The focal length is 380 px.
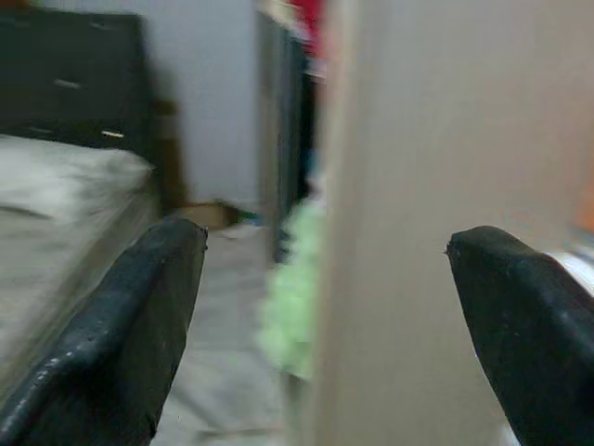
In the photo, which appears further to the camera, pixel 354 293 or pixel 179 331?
pixel 354 293

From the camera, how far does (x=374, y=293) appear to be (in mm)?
383

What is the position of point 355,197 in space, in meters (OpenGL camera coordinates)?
(0.051, 0.019, -0.335)

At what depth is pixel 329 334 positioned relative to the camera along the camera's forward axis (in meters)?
0.406

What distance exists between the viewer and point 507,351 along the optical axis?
7.5 cm

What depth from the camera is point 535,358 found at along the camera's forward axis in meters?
0.067

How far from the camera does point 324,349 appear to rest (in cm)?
41.7

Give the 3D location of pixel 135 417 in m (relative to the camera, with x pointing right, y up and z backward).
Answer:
(-0.028, -0.034, -0.065)

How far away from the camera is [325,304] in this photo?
39.2 centimetres

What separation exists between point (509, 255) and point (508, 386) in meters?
0.026

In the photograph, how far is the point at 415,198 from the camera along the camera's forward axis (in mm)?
338

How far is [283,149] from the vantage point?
3.650 ft

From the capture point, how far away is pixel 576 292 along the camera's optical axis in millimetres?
65

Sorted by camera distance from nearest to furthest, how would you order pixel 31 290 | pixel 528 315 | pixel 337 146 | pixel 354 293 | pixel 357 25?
pixel 528 315 < pixel 357 25 < pixel 337 146 < pixel 354 293 < pixel 31 290

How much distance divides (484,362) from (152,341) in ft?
0.233

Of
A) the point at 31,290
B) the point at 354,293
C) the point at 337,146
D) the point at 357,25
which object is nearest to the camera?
the point at 357,25

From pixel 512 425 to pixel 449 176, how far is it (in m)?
0.281

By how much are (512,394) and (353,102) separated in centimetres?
25.5

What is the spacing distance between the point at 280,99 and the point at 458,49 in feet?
2.672

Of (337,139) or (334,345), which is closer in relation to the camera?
(337,139)

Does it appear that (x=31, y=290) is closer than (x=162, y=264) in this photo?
No

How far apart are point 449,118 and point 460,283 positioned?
245mm

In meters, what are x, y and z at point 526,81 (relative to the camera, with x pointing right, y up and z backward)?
(0.180, 0.108, -0.297)
